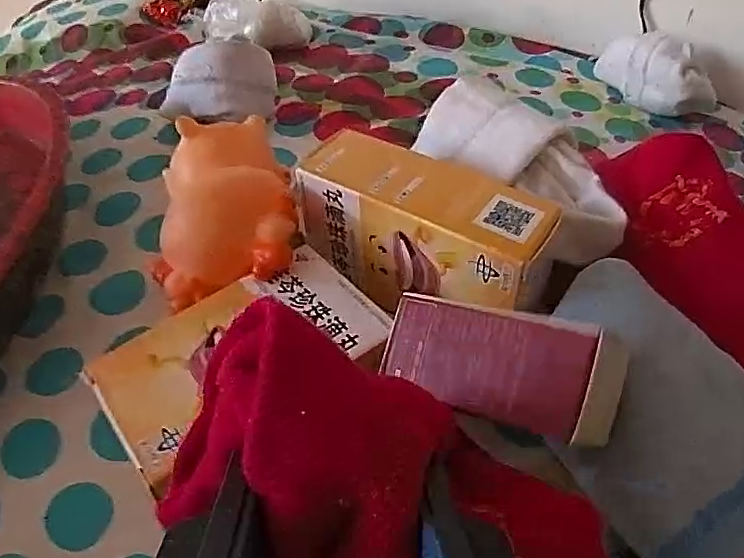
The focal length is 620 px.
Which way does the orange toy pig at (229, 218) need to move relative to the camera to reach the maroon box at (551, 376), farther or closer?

Closer

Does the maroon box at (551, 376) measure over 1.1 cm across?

Yes

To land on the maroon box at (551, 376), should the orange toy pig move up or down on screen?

Down

